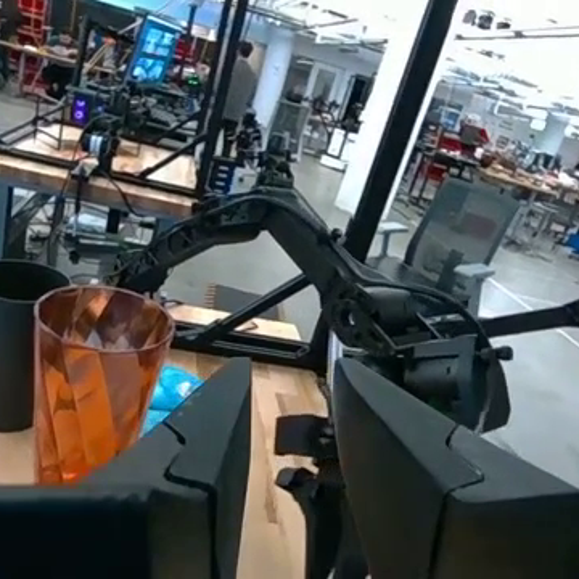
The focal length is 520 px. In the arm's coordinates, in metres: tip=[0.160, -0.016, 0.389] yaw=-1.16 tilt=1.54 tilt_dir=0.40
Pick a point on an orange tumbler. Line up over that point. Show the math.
Orange tumbler: pixel (105, 328)
Going straight down, the gripper lands: below the picture
Offset right in the picture ≈ -0.087 m
Offset up in the picture ≈ 0.248 m
Picture right, in the arm's axes = (cos(yaw), sin(yaw)) = (cos(-1.16), sin(-1.16)) = (0.399, -0.917)
Picture up, in the arm's axes = (-sin(yaw), cos(yaw)) = (0.917, 0.399)
Move = offset right × picture right + offset up × picture up = -0.087 × (0.399, -0.917) + 0.248 × (0.917, 0.399) = (0.193, 0.179) m
Target = tip + move = (0.160, -0.016) + (0.193, 0.179) = (0.353, 0.163) m
Length of the move = √(0.193² + 0.179²) = 0.263 m
Already lined up (within 0.02 m)? 0.263 ≥ 0.02, so no
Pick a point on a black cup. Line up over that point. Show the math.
Black cup: pixel (12, 282)
Going straight down, the gripper lands: below the picture
Offset right in the picture ≈ -0.183 m
Offset up in the picture ≈ 0.316 m
Picture right, in the arm's axes = (cos(yaw), sin(yaw)) = (cos(-1.16), sin(-1.16)) = (0.399, -0.917)
Picture up, in the arm's axes = (-sin(yaw), cos(yaw)) = (0.917, 0.399)
Move = offset right × picture right + offset up × picture up = -0.183 × (0.399, -0.917) + 0.316 × (0.917, 0.399) = (0.217, 0.294) m
Target = tip + move = (0.160, -0.016) + (0.217, 0.294) = (0.377, 0.278) m
Length of the move = √(0.217² + 0.294²) = 0.365 m
Already lined up (within 0.02 m)? 0.365 ≥ 0.02, so no
